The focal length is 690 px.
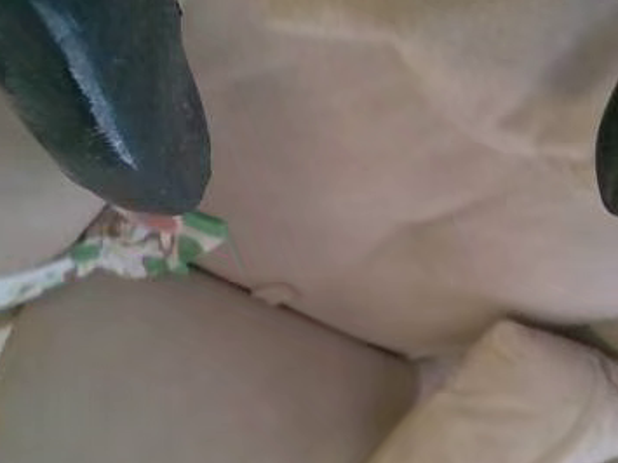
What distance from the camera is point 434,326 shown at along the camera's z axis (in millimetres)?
870

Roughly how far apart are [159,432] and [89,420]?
0.088m

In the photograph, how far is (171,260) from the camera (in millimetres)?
850

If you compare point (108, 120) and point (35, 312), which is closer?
point (108, 120)

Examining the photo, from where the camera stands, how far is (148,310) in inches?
35.31

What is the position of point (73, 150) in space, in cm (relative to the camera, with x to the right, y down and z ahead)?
(-2.5, -0.8, 7.5)

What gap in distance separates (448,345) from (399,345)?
8.8 cm

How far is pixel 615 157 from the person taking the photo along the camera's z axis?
0.101m

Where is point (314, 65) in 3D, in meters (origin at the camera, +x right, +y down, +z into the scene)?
(0.004, -0.114, 0.492)

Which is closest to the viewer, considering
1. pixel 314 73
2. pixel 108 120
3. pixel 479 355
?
pixel 108 120

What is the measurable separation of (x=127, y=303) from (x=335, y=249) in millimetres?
288

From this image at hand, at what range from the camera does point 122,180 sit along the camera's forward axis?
8.3 centimetres

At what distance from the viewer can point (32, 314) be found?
87.1 centimetres

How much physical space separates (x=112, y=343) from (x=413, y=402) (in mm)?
448

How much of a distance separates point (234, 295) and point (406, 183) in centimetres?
40.6

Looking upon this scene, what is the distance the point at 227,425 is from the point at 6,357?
11.42 inches

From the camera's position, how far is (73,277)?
808 millimetres

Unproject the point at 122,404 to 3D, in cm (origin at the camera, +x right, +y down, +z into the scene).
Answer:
(-23.6, 22.1, 89.3)

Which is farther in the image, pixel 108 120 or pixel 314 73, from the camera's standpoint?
pixel 314 73

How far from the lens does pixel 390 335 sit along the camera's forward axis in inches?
37.07

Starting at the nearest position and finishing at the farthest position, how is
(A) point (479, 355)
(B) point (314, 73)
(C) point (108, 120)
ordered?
(C) point (108, 120) < (B) point (314, 73) < (A) point (479, 355)

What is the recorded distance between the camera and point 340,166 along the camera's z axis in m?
0.606
